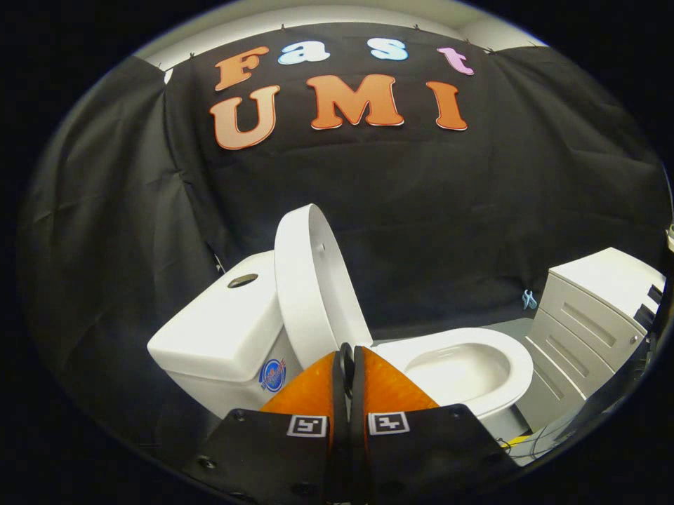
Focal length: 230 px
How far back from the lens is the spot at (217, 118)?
roughly 78.1 cm
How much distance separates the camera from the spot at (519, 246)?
roughly 91.6 cm
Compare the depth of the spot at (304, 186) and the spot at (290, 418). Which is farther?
the spot at (304, 186)
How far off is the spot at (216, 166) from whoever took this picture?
roughly 87.8 cm
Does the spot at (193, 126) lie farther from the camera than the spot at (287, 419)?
yes
